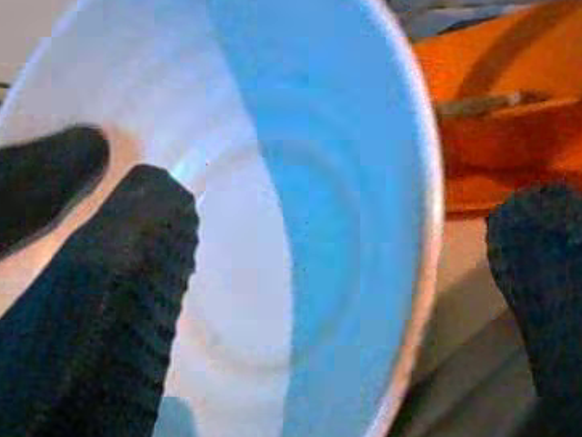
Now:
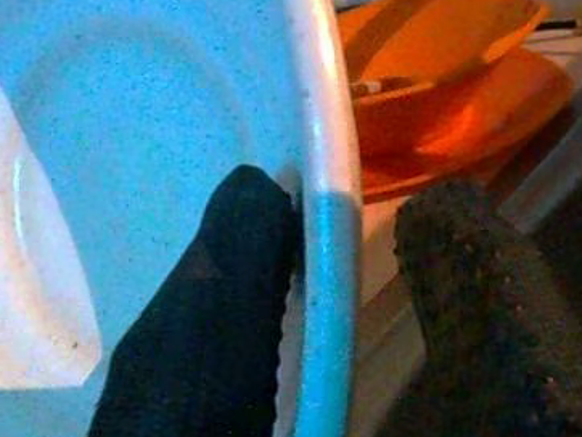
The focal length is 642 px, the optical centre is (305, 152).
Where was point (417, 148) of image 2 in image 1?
[550, 163]
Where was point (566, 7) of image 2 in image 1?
out of view
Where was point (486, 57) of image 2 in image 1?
out of view
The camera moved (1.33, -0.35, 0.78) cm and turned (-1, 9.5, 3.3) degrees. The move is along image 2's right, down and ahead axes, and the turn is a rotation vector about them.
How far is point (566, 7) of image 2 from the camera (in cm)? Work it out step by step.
In image 1: out of view, so can't triangulate
Depth by eye ≈ 44.2 cm
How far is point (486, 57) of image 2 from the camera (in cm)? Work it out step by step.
In image 1: out of view, so can't triangulate
Depth by eye ≈ 30.4 cm
